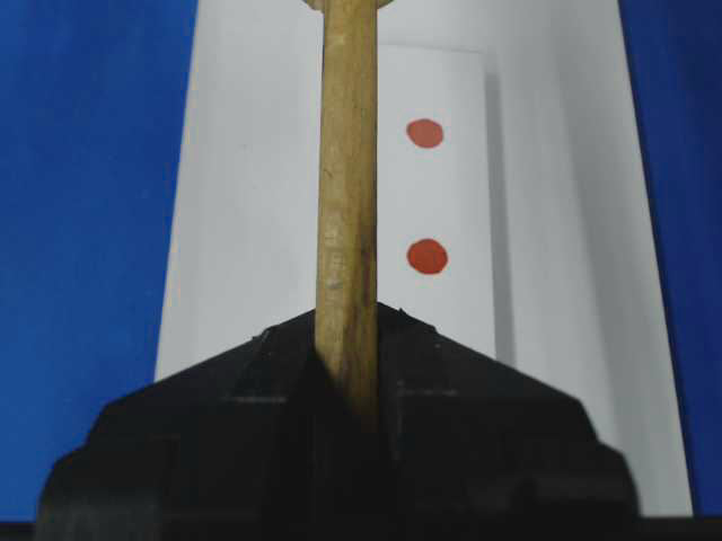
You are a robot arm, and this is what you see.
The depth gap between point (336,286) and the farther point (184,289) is 200 millimetres.
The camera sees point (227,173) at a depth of 351 millimetres.
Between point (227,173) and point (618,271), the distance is 193 millimetres.
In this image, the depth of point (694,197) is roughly 369 millimetres.
